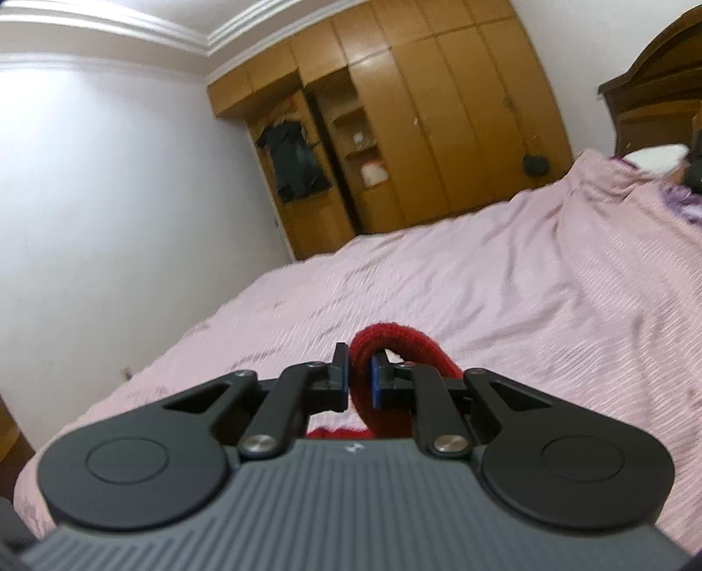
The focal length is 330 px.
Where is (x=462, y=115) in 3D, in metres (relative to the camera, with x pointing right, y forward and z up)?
(0.888, 2.425, 1.328)

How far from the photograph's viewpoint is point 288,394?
7.8 cm

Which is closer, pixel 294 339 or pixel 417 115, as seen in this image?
pixel 294 339

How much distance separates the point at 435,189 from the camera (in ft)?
8.838

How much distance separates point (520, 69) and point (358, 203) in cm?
213.4

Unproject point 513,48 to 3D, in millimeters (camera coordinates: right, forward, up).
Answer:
(1343, 2084, 1937)

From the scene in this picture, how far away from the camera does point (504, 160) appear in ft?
8.050

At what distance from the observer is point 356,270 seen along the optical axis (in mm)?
1135

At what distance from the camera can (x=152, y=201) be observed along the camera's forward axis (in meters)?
2.161

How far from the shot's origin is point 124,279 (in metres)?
1.817

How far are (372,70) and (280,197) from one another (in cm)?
165.2

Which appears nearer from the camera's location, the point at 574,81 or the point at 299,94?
the point at 574,81

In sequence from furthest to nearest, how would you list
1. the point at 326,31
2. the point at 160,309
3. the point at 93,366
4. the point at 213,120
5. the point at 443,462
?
the point at 213,120
the point at 326,31
the point at 160,309
the point at 93,366
the point at 443,462

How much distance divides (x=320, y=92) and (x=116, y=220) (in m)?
2.368

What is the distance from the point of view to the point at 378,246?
139.4 centimetres

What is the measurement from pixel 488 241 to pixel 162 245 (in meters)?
2.266

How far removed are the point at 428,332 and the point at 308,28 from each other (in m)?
3.175

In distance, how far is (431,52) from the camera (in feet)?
7.535

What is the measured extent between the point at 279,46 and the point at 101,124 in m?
1.848

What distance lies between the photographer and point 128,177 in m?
1.964

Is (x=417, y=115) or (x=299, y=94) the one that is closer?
(x=417, y=115)

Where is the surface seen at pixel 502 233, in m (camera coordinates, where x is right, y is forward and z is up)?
(0.454, 0.947, 0.128)

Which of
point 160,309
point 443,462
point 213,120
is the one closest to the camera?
point 443,462
